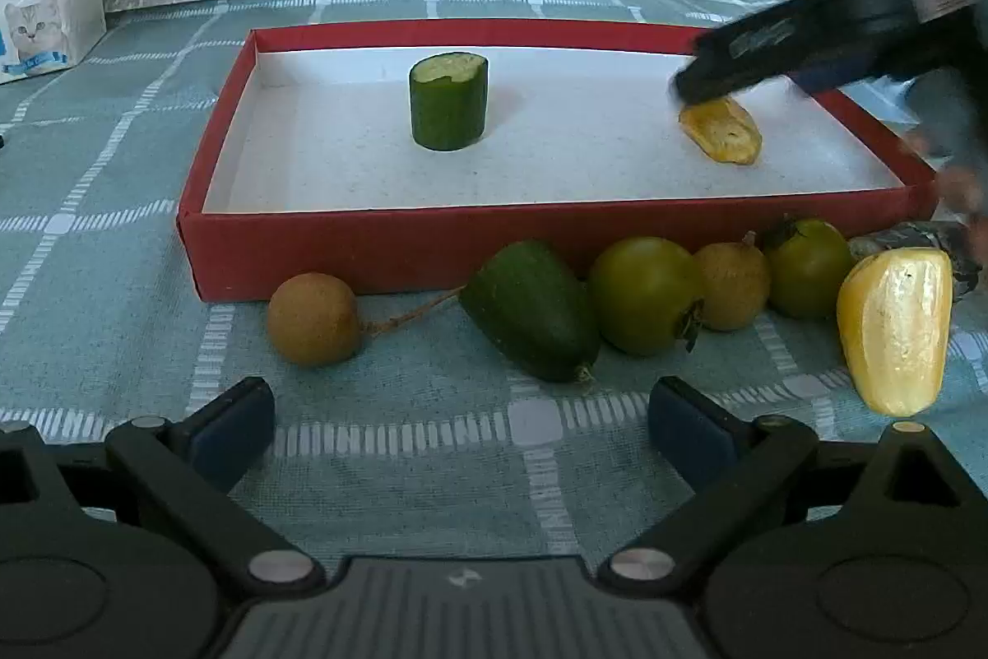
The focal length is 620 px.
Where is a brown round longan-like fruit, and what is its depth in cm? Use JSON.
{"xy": [313, 320], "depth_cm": 16.4}
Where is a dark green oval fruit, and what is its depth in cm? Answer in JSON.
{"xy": [531, 320], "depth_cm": 16.5}
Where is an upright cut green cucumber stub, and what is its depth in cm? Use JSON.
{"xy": [449, 102], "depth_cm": 26.1}
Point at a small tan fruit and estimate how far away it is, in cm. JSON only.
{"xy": [733, 287], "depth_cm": 18.1}
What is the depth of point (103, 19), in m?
0.427
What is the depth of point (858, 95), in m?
0.412
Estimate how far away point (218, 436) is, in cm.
10.5
